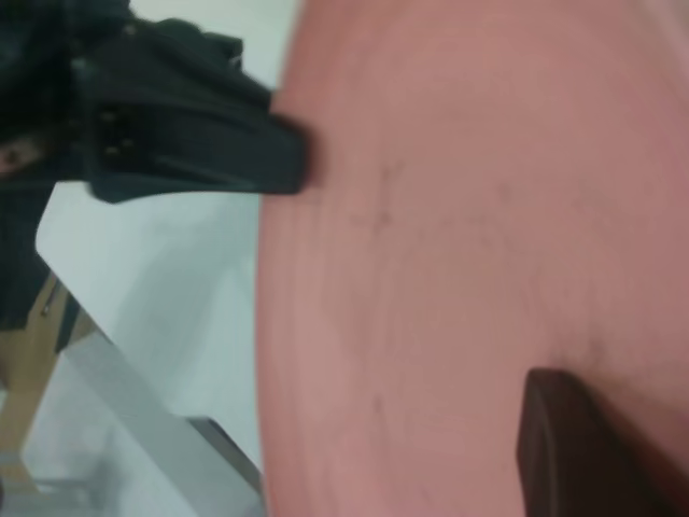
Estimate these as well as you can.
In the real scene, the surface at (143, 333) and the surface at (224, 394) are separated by 5.1 in, point to point.
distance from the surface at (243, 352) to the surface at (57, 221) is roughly 15.4 in
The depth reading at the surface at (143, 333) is 22.0 in.
